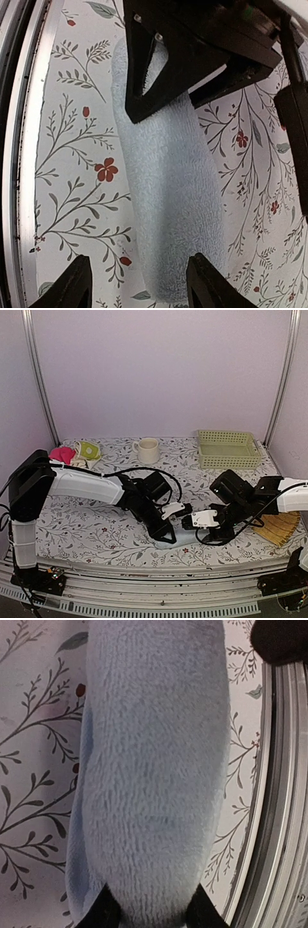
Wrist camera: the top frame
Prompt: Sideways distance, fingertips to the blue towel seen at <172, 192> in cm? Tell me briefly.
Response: 2 cm right, approximately.

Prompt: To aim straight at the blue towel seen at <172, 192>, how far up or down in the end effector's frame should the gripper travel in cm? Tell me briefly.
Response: That's 2 cm up, gripper frame.

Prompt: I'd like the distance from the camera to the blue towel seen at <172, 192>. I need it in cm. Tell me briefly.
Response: Estimated at 12 cm.

